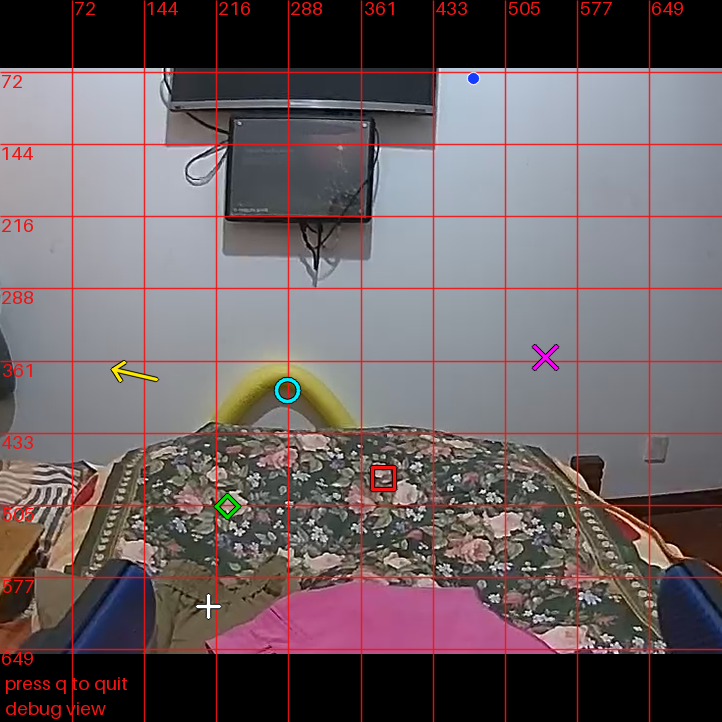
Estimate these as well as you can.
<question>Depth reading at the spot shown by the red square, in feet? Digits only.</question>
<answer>3.1</answer>
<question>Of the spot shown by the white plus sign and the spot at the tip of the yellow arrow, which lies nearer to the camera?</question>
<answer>spot shown by the white plus sign</answer>
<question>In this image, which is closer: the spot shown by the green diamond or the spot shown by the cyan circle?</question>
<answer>spot shown by the green diamond</answer>
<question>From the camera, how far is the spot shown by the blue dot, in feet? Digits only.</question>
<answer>5.3</answer>
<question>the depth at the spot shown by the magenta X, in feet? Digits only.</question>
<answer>6.0</answer>
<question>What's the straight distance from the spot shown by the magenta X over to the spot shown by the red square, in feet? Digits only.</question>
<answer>3.4</answer>
